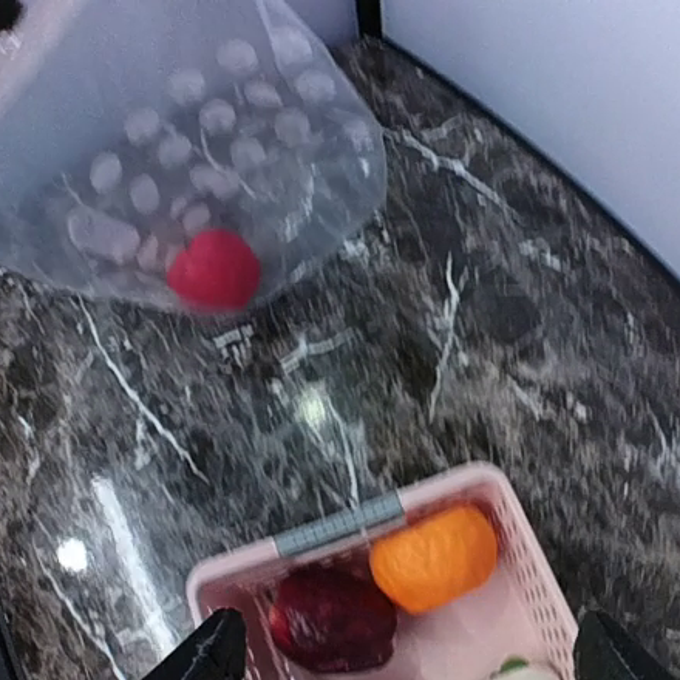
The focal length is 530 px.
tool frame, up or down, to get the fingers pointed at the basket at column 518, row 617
down
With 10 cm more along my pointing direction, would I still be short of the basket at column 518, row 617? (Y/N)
Y
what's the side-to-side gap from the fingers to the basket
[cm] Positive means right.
7.7
